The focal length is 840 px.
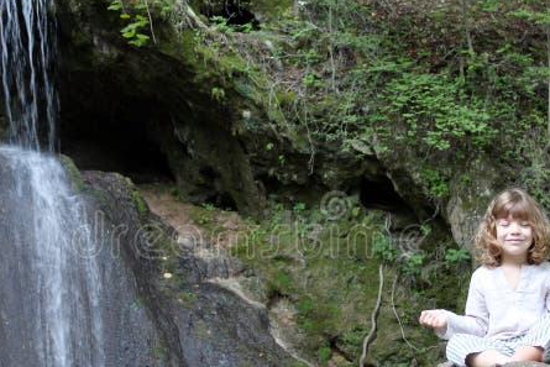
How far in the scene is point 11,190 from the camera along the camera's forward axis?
28.3ft

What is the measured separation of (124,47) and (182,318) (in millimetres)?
3627

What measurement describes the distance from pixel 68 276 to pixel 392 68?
4.36 meters

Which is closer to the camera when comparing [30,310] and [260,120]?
[30,310]

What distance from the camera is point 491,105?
9683mm

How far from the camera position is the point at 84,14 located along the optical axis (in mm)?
10325

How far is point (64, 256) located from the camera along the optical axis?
8488mm

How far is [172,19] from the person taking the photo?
9.95 m

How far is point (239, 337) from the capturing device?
8816 mm

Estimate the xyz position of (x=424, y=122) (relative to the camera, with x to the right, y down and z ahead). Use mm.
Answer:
(1722, -694, 9753)

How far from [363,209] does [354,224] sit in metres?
0.26

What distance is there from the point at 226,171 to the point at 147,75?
1.56 m

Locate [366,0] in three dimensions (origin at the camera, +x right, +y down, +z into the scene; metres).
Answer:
(1.21, -2.43, 11.32)

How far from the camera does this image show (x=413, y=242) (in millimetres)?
10044

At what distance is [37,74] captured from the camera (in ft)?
37.2

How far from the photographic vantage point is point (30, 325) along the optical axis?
25.9ft

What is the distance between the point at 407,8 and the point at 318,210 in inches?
122

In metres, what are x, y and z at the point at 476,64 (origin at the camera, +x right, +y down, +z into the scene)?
(2.26, -1.33, 9.54)

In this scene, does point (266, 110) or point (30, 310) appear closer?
point (30, 310)

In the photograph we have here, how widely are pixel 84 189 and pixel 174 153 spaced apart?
240 cm

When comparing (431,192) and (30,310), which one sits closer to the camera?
(30,310)
